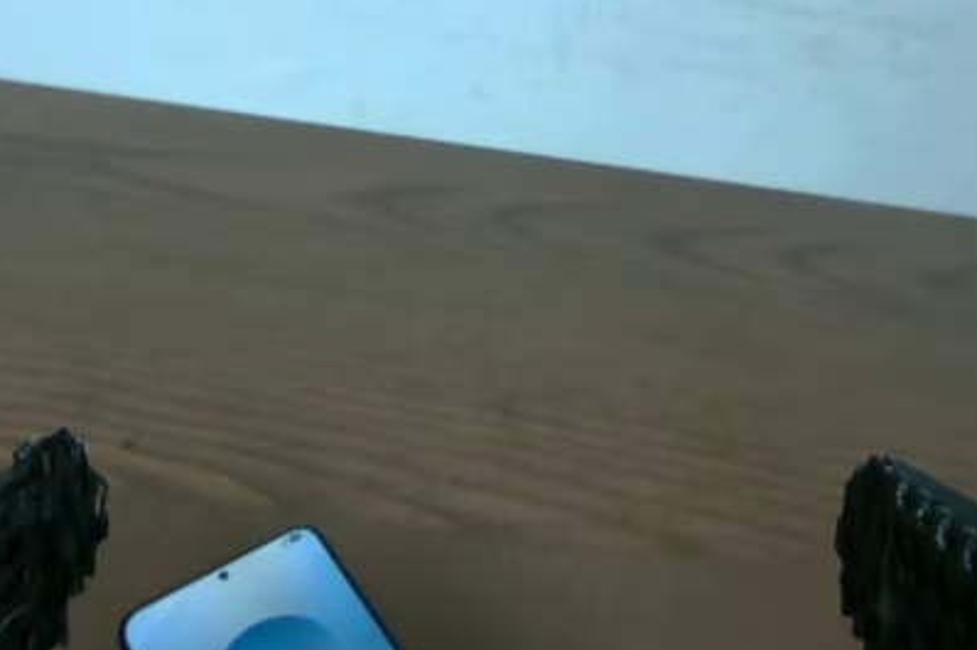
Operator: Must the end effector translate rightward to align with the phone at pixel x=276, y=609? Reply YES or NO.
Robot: NO.
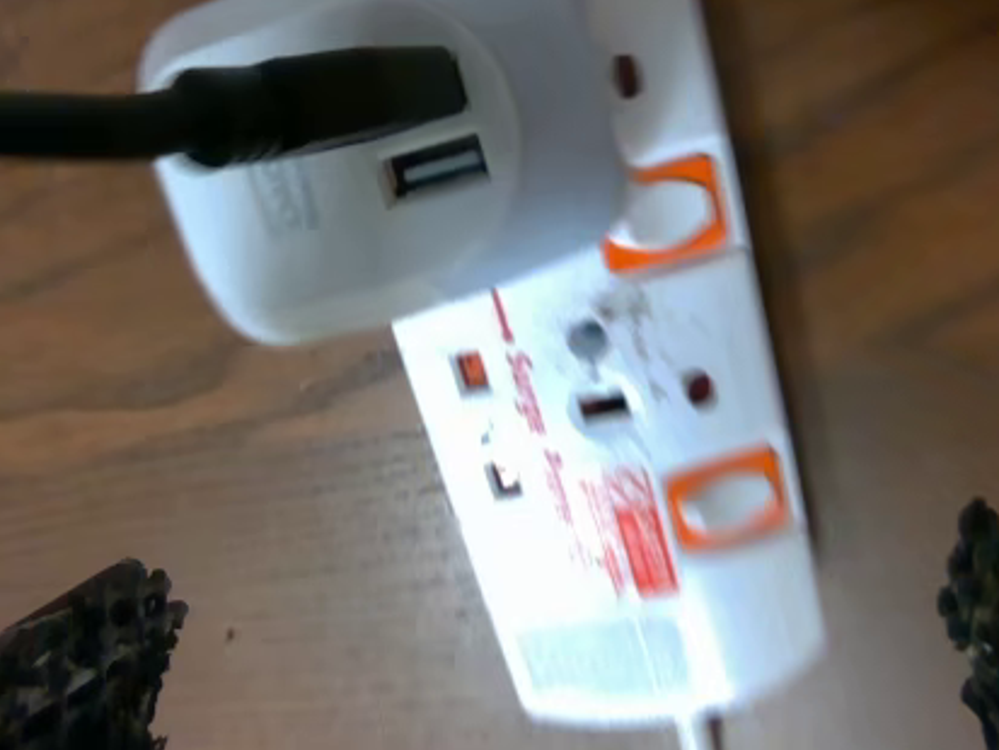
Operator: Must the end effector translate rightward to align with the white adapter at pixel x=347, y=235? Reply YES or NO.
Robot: NO.
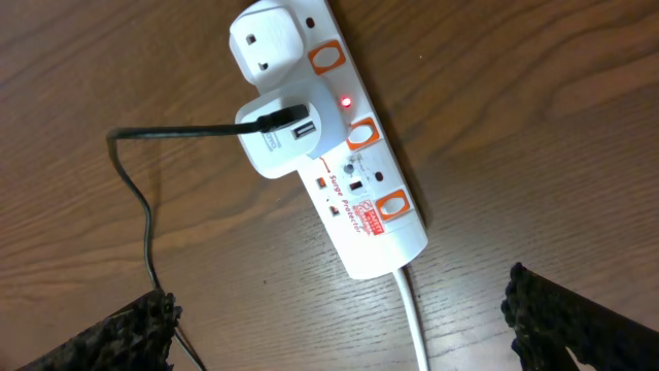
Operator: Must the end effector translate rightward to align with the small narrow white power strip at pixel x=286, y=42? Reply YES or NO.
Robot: NO.
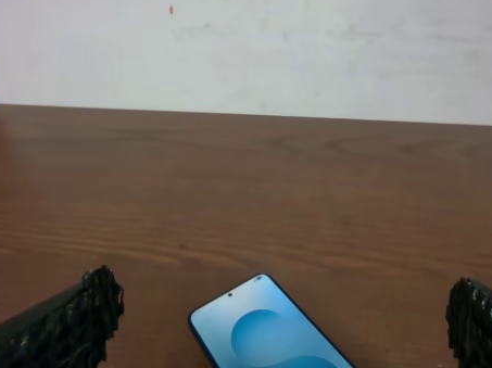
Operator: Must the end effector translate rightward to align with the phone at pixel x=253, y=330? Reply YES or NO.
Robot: NO.
